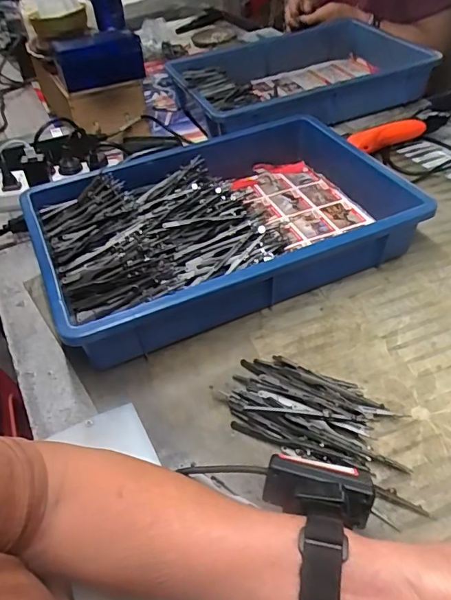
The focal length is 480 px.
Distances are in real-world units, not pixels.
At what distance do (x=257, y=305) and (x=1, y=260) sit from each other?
357 mm

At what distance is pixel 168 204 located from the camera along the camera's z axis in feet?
1.95

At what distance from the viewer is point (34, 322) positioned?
0.55 metres

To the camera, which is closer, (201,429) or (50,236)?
(201,429)

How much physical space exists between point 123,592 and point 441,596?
211 mm

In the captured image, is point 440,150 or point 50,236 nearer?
point 50,236

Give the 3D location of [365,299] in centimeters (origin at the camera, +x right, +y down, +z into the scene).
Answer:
(16.0, 0.0, 54.5)

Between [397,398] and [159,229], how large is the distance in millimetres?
316

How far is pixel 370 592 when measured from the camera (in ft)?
0.85

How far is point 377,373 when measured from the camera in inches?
18.55

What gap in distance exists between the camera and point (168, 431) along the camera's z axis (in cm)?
44.2

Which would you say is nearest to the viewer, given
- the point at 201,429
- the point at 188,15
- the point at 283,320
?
the point at 201,429

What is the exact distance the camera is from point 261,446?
1.393ft

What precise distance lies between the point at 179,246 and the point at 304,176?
0.891 feet

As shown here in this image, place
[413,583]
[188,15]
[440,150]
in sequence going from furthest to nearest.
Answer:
[188,15], [440,150], [413,583]

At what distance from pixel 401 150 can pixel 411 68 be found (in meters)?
0.16

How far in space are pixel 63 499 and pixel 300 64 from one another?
0.98 metres

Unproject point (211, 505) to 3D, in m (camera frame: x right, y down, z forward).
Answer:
(-0.009, 0.125, 0.288)

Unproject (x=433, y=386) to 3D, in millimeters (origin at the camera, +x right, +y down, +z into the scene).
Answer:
(200, 83, 458)

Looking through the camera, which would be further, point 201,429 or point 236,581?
point 201,429

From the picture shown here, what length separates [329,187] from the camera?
69.2 centimetres

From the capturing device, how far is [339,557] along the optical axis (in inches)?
10.46

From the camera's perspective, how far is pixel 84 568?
0.27 meters
